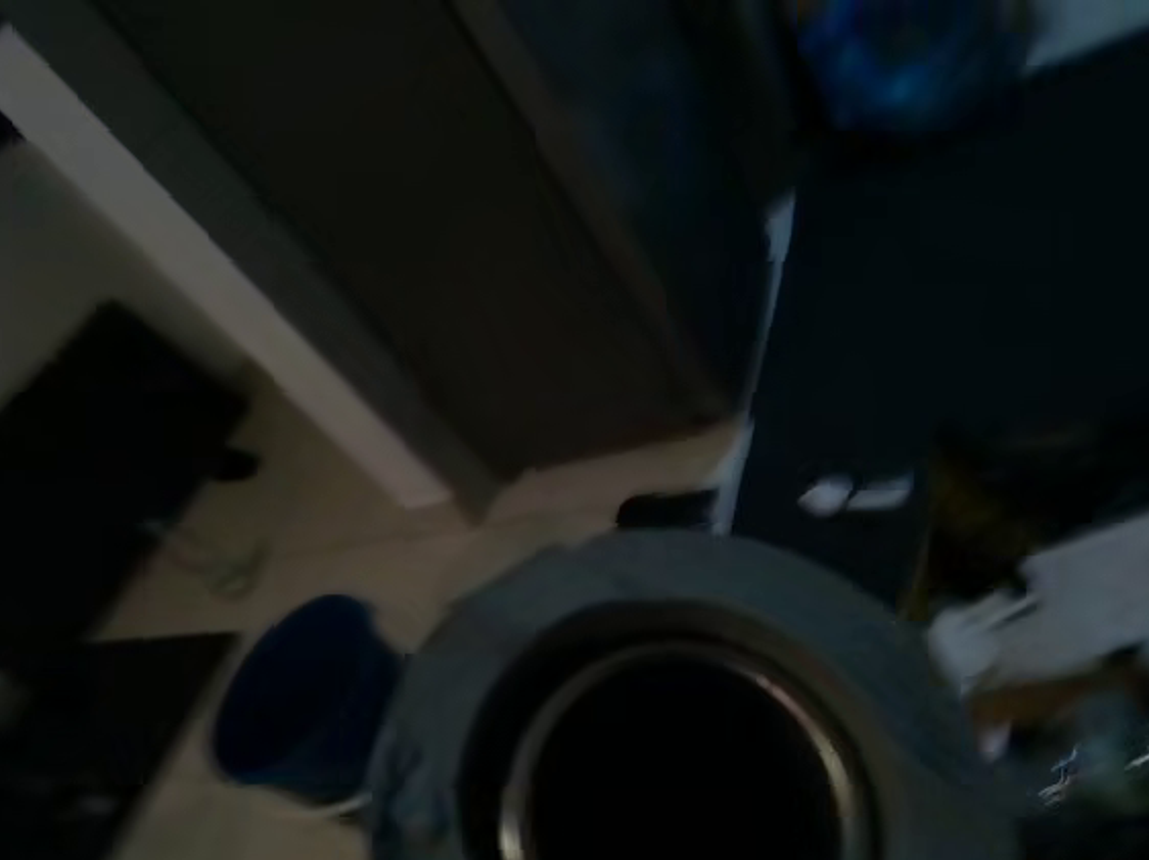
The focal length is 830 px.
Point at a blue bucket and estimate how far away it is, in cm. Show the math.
Position in the image: (279, 734)
Edges: (278, 786), (340, 596)
Size in the image = sqrt((340 - 278)^2 + (786 - 596)^2) = 200 px
True size ≈ 24.2 cm
Distance from the camera = focal length * true size / size in the image = 830 * 24.2 / 200 = 100.4 cm
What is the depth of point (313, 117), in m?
1.003
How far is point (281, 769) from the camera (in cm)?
89.7
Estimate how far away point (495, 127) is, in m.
0.956
